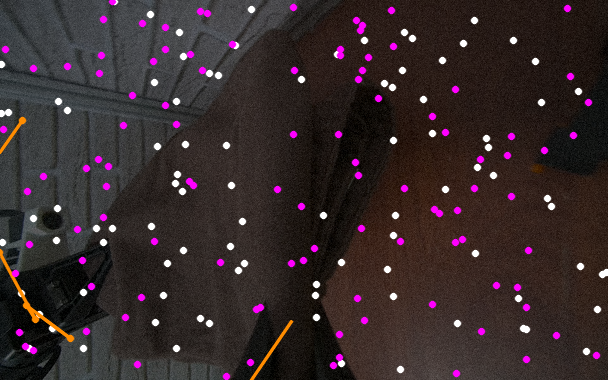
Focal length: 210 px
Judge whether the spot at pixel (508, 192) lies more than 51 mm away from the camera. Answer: yes
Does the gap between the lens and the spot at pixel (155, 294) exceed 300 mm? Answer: no
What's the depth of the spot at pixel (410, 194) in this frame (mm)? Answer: roughly 172 mm
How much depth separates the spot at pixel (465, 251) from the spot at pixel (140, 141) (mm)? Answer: roughly 354 mm
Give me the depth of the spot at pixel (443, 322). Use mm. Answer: roughly 154 mm
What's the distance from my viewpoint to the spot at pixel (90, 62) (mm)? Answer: roughly 339 mm
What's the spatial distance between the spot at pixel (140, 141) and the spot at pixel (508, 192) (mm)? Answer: roughly 621 mm
